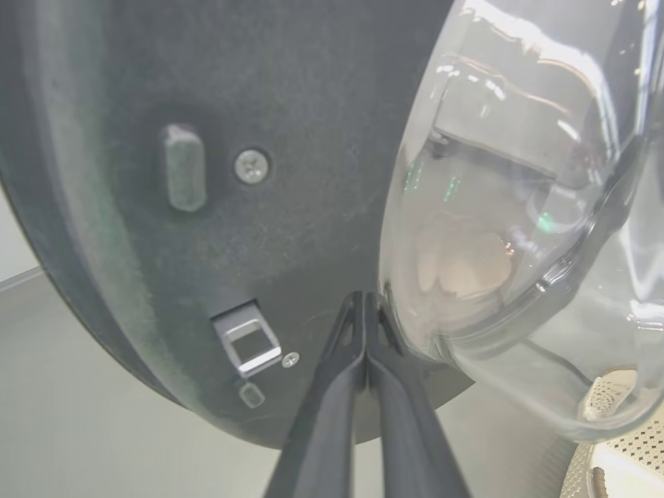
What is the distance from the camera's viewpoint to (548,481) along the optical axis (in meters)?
0.392

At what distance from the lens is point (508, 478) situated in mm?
393

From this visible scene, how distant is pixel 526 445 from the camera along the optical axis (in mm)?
421

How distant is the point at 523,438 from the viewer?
429 millimetres

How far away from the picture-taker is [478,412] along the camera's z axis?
451 millimetres

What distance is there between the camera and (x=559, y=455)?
0.413 meters

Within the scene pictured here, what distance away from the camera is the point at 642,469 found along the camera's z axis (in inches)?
15.40
